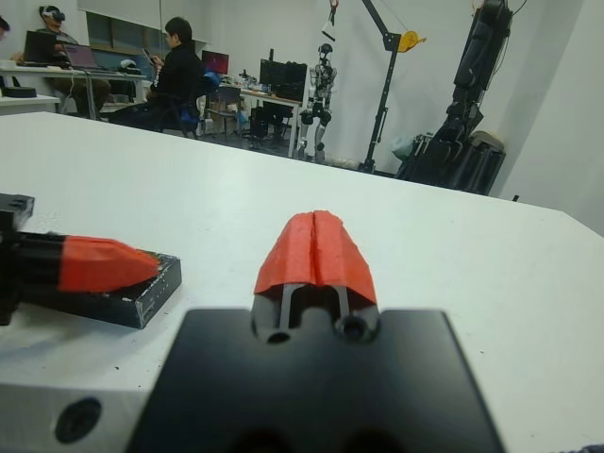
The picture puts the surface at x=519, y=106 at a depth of 233 cm.
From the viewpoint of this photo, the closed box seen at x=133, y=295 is 18 cm away.
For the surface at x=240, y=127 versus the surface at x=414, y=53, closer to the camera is the surface at x=414, y=53.
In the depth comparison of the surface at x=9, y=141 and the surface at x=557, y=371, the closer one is the surface at x=557, y=371.
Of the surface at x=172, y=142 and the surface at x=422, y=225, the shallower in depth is the surface at x=422, y=225.
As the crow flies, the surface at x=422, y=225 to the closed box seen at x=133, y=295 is 38 cm.
